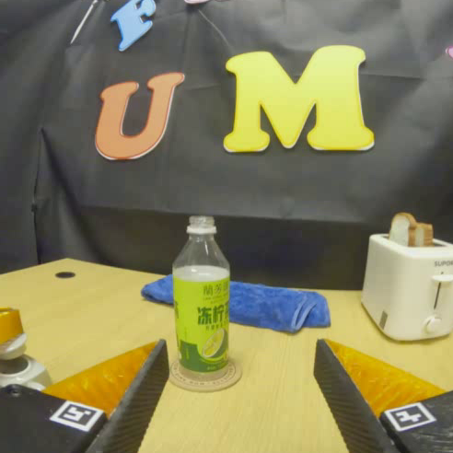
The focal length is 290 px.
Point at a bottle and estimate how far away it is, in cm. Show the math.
Position in the image: (200, 264)
Opposite edges: (174, 295), (228, 295)
Span in pixels = 228 − 174 = 54 px
Physical span ≈ 5.6 cm
Distance from the camera = focal length × physical span / span in pixels = 290 × 5.6 / 54 = 30.1 cm
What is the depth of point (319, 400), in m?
0.25
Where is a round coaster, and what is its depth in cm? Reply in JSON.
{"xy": [188, 379], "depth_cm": 28.9}
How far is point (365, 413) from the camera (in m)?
0.07
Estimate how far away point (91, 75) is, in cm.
87.2
